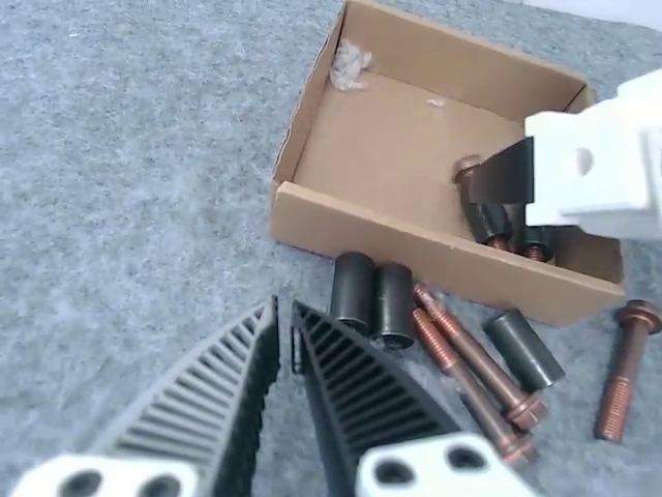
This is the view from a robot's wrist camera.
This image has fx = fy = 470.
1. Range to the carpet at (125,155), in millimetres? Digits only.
234
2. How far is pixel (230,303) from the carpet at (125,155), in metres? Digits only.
0.097
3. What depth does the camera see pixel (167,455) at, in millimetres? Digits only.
80
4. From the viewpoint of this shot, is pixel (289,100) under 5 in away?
No
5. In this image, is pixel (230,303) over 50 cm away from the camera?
No
